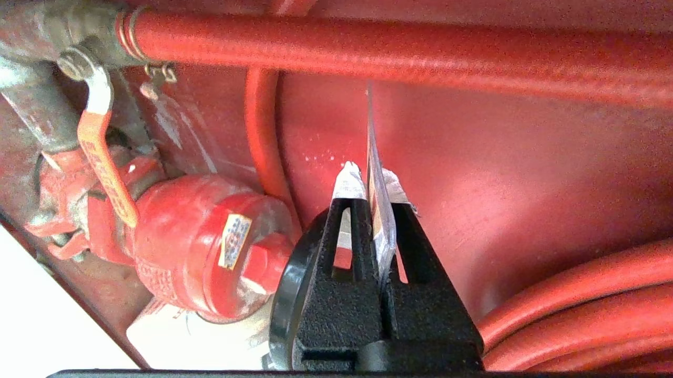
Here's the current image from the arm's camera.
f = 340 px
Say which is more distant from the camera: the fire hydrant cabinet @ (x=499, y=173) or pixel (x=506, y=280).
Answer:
Pixel (x=506, y=280) lies farther out.
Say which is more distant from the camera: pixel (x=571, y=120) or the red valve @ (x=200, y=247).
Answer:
The red valve @ (x=200, y=247) lies farther out.
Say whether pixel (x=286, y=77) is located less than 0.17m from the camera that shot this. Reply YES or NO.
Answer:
NO
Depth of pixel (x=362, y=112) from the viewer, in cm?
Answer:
I'd estimate 22.5cm.
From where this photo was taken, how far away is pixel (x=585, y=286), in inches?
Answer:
Close to 7.3in.
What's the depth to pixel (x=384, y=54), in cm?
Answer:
Estimated at 12.3cm.
